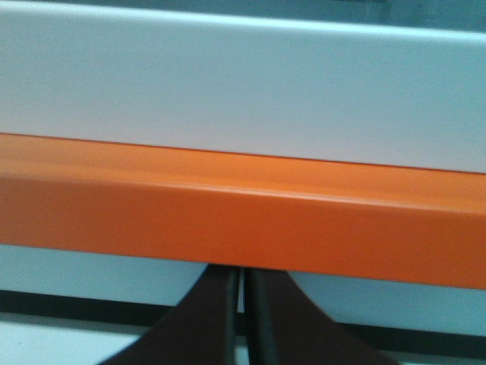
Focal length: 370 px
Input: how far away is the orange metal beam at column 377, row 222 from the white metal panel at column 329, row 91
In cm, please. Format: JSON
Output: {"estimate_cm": 4}
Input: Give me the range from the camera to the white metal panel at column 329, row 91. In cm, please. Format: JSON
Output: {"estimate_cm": 10}
